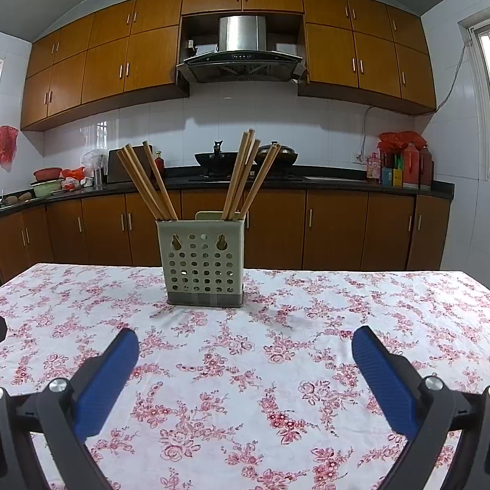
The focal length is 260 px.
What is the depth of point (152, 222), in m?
1.575
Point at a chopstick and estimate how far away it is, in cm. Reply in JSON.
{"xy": [166, 200], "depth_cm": 35.0}
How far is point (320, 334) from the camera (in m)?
0.345
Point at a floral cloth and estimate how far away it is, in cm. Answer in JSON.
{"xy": [246, 418], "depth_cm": 21.5}
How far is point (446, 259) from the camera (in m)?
1.554
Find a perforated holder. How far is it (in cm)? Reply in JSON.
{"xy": [201, 251], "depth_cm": 38.6}
